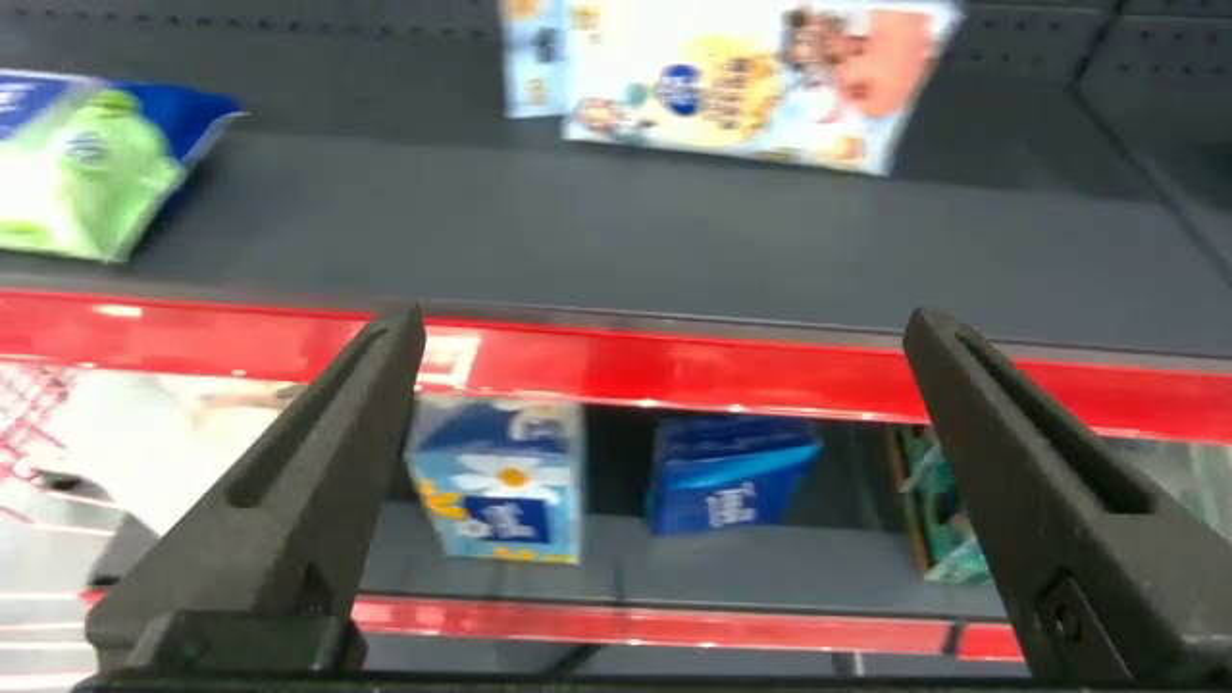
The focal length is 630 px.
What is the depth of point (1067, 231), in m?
0.376
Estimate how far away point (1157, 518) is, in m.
0.074
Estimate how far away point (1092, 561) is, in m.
0.072
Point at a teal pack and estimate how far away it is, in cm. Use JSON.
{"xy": [104, 141], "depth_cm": 31.6}
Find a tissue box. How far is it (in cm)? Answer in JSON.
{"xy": [493, 451], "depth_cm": 50.4}
